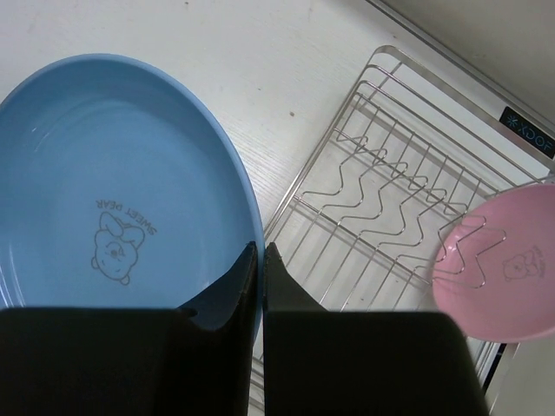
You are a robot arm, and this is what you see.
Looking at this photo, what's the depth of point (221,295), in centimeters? 8.7
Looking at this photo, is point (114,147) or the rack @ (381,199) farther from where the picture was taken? rack @ (381,199)
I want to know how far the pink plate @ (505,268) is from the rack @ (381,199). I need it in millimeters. 168
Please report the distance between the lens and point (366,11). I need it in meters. 0.503
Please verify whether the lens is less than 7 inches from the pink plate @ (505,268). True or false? false
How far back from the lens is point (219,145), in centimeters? 16.5
